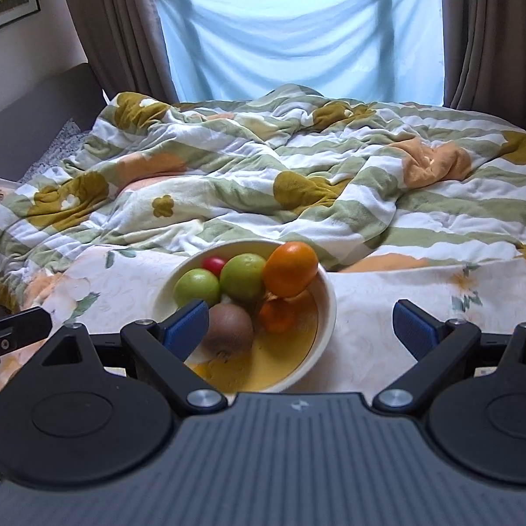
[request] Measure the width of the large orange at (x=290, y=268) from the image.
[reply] 4.5 cm
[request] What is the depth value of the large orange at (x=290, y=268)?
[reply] 29.8 cm
